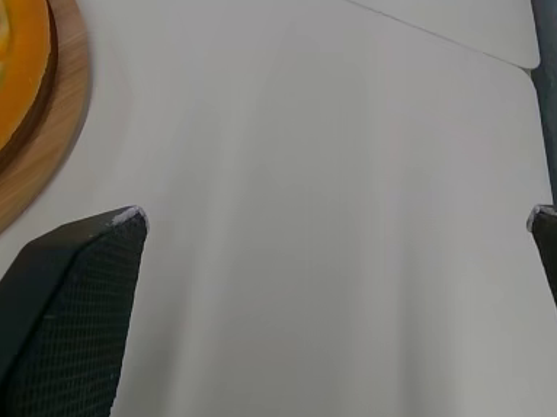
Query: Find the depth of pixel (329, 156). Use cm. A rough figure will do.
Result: about 23 cm
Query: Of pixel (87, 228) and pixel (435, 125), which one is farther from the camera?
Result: pixel (435, 125)
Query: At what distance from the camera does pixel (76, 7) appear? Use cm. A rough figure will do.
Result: about 22 cm
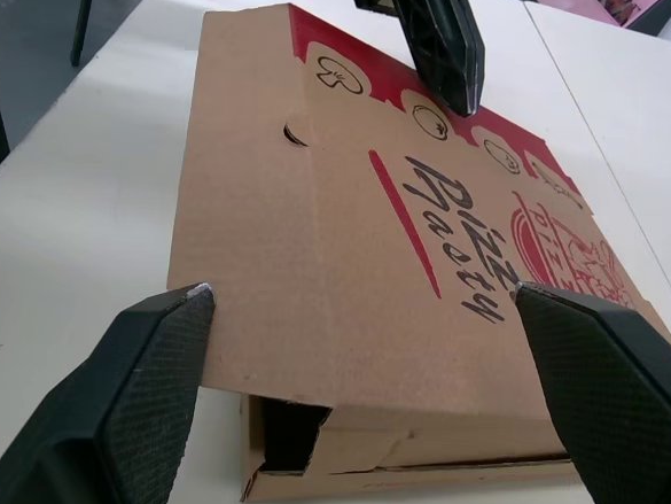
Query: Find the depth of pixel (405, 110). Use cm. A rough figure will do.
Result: about 19 cm
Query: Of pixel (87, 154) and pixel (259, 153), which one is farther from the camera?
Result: pixel (87, 154)
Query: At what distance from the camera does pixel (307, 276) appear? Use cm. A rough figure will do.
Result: about 11 cm
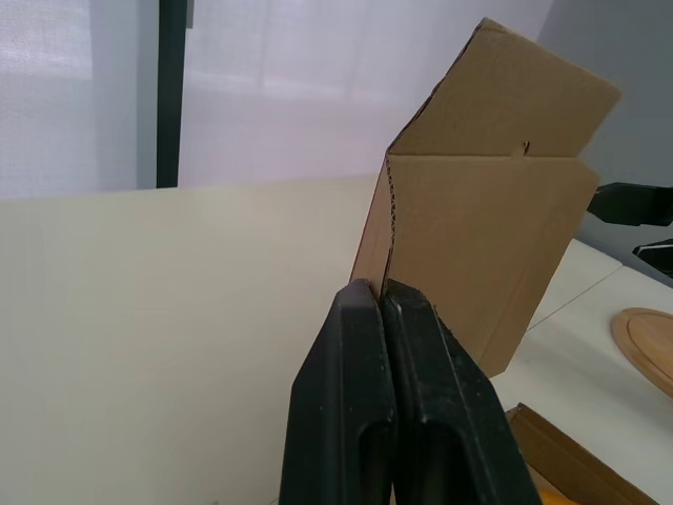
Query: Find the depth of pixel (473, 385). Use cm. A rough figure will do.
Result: about 6 cm
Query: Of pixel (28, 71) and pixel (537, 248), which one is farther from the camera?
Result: pixel (28, 71)
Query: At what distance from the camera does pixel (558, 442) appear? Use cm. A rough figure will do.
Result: about 25 cm
